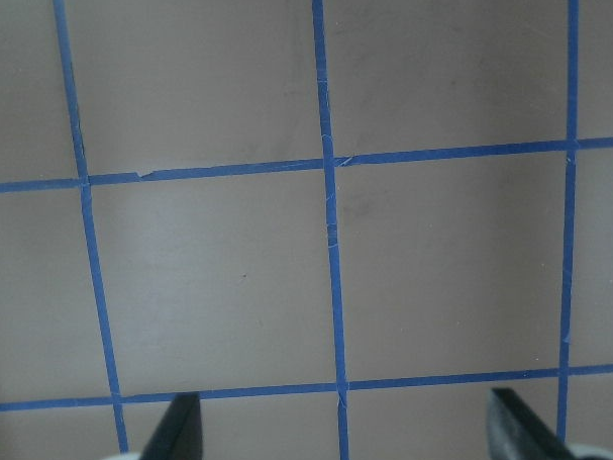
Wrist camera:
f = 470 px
sensor-to-surface at column 443, row 326 distance: 49.2 cm
sensor-to-surface at column 302, row 453 distance: 52.0 cm
the surface at column 82, row 352 camera depth: 50.1 cm
depth at the surface at column 493, row 311: 48.9 cm
the surface at column 348, row 162 camera depth: 46.4 cm
the surface at column 202, row 296 distance from viewpoint: 48.9 cm
viewer distance to the surface at column 579, row 450: 51.5 cm
range the surface at column 302, row 453 to the surface at column 493, row 311: 25.9 cm
